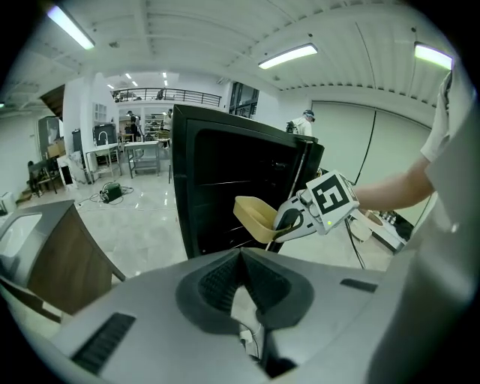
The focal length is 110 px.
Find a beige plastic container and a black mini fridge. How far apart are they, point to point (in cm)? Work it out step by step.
Beige plastic container: pixel (257, 214), depth ~ 34.9 cm
Black mini fridge: pixel (274, 159), depth ~ 37.7 cm
Difference in the image plane ~ 19.4 cm
Depth difference = 37.7 - 34.9 = 2.8 cm
Straight-line distance = sqrt(difference in the image plane**2 + depth difference**2) = sqrt(19.4**2 + 2.8**2) = 19.6 cm
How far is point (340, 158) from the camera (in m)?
2.25
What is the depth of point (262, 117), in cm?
387.9
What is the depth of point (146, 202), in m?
1.49
